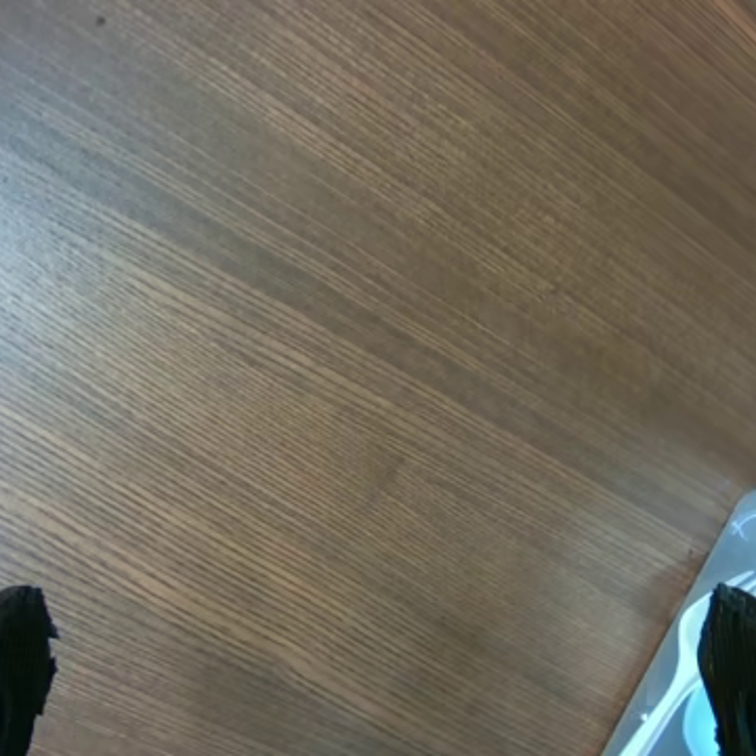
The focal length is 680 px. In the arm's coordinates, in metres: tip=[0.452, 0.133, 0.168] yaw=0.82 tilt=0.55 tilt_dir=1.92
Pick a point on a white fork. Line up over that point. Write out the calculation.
White fork: at (656, 721)
Spot straight below the gripper: (254, 476)
Offset right in the picture: about 0.186 m
Offset up in the picture: about -0.118 m
Picture right, in the arm's axes = (cos(yaw), sin(yaw)) = (cos(0.82), sin(0.82)) = (0.682, 0.731)
Picture up, in the arm's axes = (-sin(yaw), cos(yaw)) = (-0.731, 0.682)
Move = offset right * picture right + offset up * picture up = 0.186 * (0.682, 0.731) + (-0.118) * (-0.731, 0.682) = (0.213, 0.055) m
New position = tip + move = (0.452, 0.133) + (0.213, 0.055) = (0.665, 0.188) m
Distance to move = sqrt(0.213^2 + 0.055^2) = 0.220 m
Lined up to begin with (within 0.02 m)? 0.220 >= 0.02, so no
